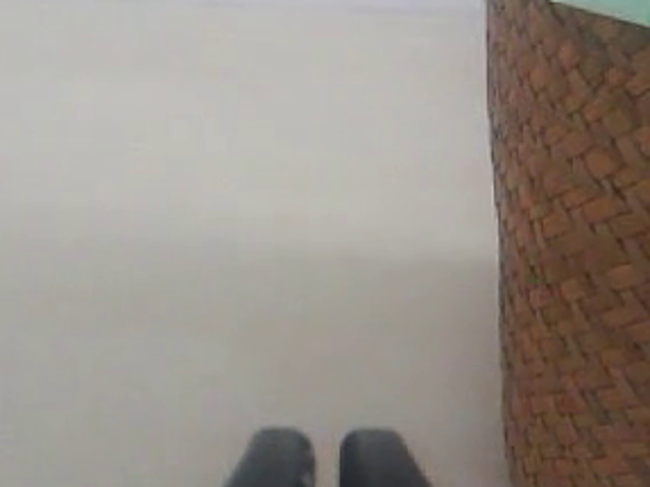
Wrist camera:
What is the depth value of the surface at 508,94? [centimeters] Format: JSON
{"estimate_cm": 27.0}
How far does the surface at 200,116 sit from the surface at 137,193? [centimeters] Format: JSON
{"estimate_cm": 7.3}
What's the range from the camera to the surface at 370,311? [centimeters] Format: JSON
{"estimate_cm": 43.1}
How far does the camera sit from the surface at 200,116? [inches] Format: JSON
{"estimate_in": 21.8}
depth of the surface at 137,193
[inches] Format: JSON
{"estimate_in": 19.6}
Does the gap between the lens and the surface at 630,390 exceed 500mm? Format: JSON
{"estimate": false}
